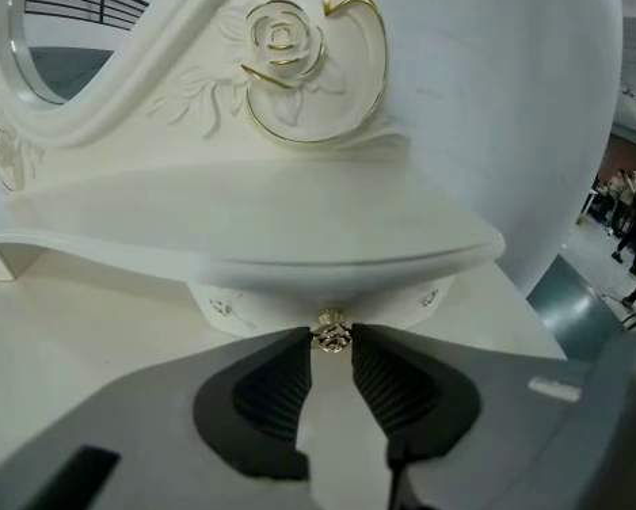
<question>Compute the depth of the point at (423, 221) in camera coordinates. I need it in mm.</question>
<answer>I'd say 99 millimeters.</answer>
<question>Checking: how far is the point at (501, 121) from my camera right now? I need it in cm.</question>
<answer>Close to 17.8 centimeters.</answer>
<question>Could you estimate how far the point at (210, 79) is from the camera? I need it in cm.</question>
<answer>12.5 centimeters.</answer>
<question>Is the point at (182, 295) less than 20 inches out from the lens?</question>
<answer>yes</answer>
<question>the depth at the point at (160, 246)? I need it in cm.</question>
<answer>That's 7.9 centimeters.</answer>
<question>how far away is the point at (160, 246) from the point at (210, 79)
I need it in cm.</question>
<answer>Approximately 15.2 centimeters.</answer>
